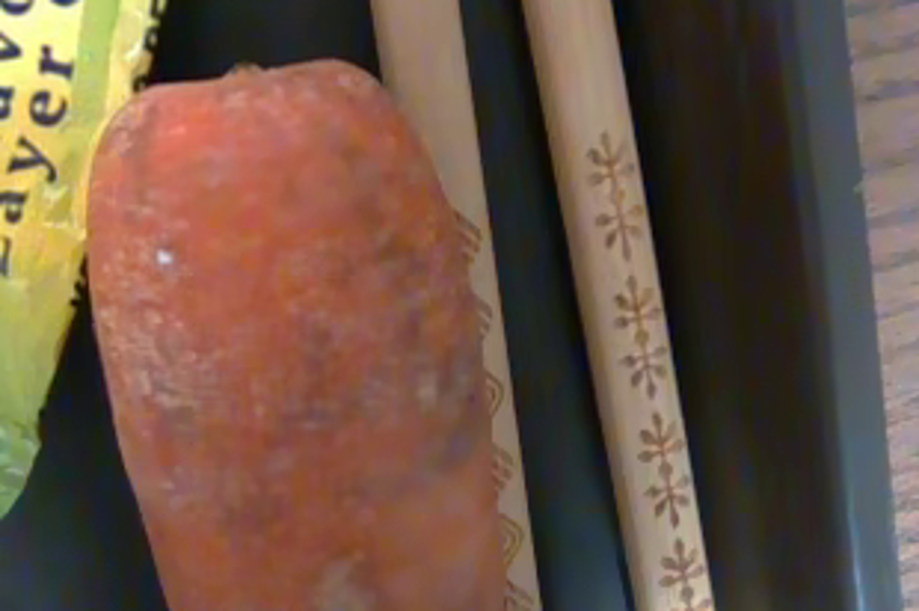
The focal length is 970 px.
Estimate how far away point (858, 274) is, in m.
0.090
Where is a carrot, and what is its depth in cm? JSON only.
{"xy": [277, 262], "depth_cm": 6.2}
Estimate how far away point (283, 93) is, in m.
0.065
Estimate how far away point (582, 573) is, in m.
0.096
